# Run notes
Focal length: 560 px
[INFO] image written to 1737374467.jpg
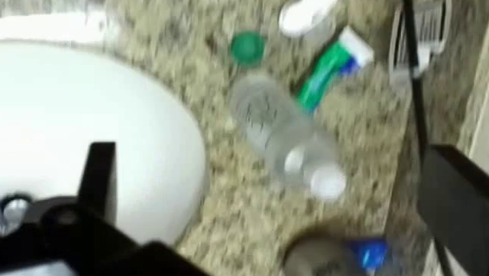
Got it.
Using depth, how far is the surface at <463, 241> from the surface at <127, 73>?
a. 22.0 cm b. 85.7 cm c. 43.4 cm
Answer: c. 43.4 cm
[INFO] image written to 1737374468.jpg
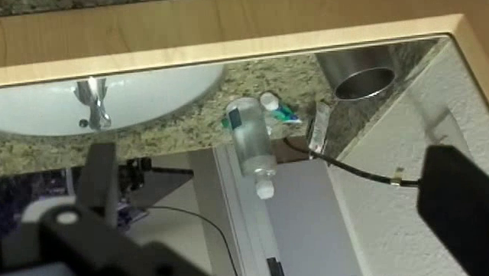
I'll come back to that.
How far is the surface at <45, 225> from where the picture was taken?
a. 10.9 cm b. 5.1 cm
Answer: a. 10.9 cm
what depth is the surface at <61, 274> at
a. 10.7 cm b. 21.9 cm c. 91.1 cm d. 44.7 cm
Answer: a. 10.7 cm
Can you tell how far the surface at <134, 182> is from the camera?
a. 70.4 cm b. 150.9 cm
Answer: b. 150.9 cm
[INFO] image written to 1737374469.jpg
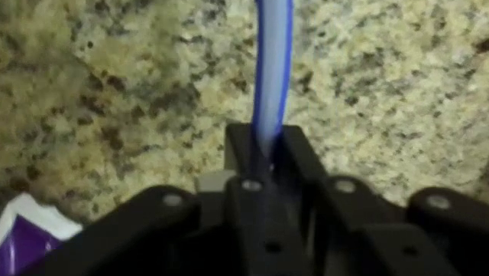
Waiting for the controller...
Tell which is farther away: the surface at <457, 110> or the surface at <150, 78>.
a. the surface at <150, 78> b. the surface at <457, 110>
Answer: b. the surface at <457, 110>
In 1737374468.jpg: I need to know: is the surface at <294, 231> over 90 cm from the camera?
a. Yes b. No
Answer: a. Yes
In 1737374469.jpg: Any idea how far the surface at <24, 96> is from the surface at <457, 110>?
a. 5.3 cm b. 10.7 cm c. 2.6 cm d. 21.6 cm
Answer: d. 21.6 cm
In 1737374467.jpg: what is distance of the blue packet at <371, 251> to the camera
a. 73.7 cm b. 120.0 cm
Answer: a. 73.7 cm
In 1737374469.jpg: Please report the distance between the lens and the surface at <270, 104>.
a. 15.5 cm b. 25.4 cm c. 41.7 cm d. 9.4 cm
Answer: a. 15.5 cm
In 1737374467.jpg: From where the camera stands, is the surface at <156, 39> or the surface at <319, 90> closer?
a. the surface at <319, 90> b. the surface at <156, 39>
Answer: b. the surface at <156, 39>
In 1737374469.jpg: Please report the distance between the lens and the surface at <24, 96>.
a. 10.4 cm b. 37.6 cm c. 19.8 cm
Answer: c. 19.8 cm
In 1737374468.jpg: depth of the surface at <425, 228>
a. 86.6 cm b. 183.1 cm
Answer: a. 86.6 cm
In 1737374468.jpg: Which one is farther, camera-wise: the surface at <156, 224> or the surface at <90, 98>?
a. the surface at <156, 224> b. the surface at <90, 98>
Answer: a. the surface at <156, 224>
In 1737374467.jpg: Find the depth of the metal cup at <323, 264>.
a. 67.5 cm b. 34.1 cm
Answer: a. 67.5 cm
